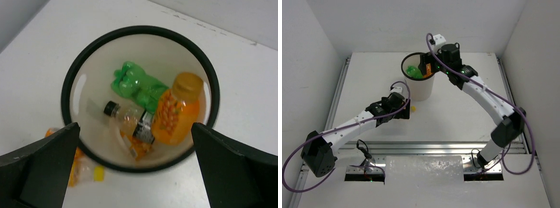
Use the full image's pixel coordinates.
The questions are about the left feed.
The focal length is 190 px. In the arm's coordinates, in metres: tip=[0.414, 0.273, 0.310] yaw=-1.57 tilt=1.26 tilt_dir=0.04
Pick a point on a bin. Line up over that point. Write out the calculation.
Bin: at (140, 29)
Where the gripper would land: (151, 161)
Offset right in the image ≈ 0.000 m
Offset up in the image ≈ 0.152 m
Image right, in the arm's axes = (cos(yaw), sin(yaw)) = (cos(-1.57), sin(-1.57)) = (0.001, -1.000)
Image up, in the arm's axes = (-sin(yaw), cos(yaw)) = (1.000, 0.001)
Move = offset right · image right + offset up · image up = 0.000 · (0.001, -1.000) + 0.152 · (1.000, 0.001) = (0.152, 0.000) m
Target = tip + move = (0.414, 0.273) + (0.152, 0.000) = (0.566, 0.273) m
Distance to move = √(0.152² + 0.000²) = 0.152 m
Lined up before the move (within 0.02 m)? 0.152 ≥ 0.02, so no
